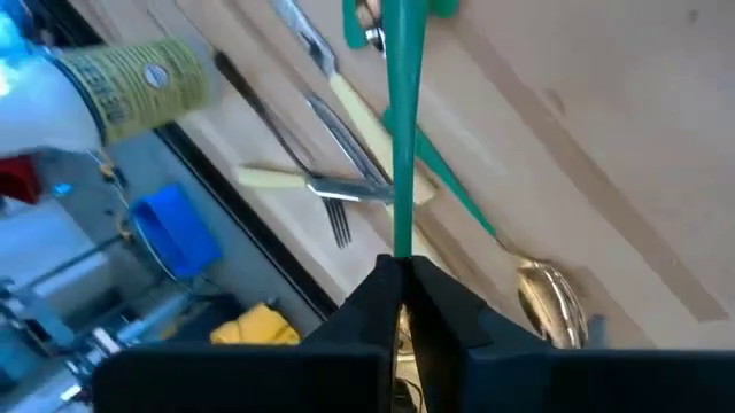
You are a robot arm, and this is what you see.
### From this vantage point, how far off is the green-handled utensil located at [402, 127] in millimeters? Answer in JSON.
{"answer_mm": 102}

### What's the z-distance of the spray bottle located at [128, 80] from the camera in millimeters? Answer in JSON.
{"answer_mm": 290}

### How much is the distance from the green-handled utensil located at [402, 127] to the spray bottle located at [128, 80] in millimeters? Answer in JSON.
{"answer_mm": 285}

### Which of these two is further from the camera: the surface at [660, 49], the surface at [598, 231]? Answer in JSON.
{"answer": "surface at [598, 231]"}

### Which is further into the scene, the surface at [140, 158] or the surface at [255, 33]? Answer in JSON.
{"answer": "surface at [140, 158]"}

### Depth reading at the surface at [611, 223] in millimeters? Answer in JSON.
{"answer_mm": 216}

